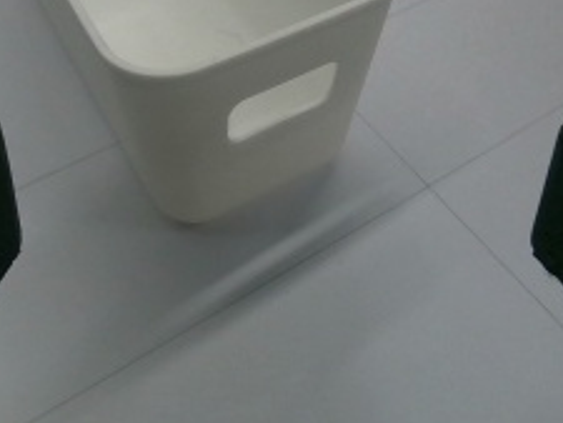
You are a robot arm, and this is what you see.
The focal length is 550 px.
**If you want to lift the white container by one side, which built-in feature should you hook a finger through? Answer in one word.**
Handle

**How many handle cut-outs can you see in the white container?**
Just one

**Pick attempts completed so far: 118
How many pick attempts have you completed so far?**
You have completed 118 pick attempts so far.

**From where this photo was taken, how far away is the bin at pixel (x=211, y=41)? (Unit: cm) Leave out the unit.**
28

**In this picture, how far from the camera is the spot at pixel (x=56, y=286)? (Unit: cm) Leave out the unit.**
21

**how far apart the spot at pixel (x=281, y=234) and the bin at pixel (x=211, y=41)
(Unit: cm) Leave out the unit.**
12

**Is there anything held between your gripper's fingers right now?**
No, your gripper isn't holding anything.

